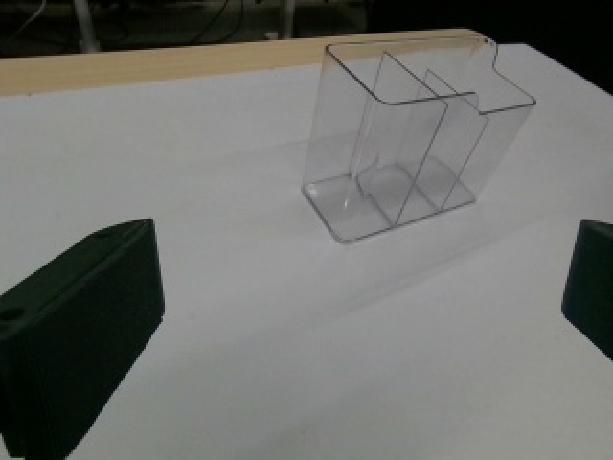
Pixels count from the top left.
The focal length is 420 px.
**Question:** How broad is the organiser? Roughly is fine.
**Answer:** It measures about 13 cm.

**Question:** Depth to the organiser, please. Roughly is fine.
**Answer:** Maybe 20 cm.

